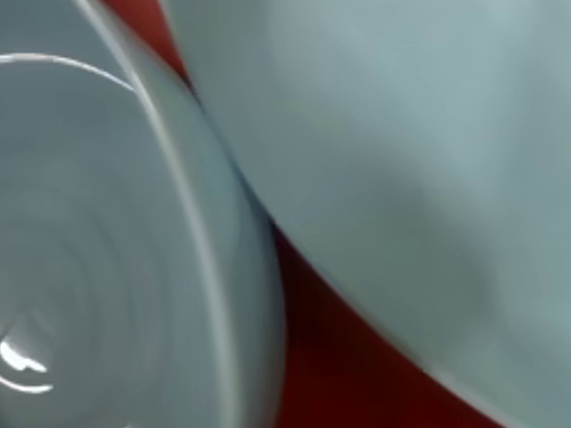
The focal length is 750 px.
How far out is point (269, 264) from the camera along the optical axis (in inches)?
4.40

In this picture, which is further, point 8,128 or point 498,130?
point 8,128

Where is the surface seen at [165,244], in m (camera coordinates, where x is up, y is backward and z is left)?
(-0.005, -0.119, 0.019)

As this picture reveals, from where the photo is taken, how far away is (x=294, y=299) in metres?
0.117

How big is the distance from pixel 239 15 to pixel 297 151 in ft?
0.071

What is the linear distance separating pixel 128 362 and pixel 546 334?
2.59 inches

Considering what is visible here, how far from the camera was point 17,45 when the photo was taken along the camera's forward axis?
0.404 ft

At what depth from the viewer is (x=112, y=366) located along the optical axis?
12.5cm

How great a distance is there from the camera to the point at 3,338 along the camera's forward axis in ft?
0.432

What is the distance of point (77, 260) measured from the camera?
0.125 metres

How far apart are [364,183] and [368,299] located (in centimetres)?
1.8

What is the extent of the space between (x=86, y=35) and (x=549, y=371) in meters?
0.084

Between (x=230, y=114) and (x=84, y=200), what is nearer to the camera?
(x=230, y=114)

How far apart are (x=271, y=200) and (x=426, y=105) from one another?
0.026m

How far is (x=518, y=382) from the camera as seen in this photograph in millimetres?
93

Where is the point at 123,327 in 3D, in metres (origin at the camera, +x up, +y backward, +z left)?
(-0.019, -0.123, 0.027)

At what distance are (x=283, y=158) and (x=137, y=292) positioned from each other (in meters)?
0.036

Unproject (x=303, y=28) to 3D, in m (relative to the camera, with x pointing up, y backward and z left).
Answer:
(0.027, -0.110, -0.003)

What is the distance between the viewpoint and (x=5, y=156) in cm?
12.7

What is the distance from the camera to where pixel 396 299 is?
0.098 meters
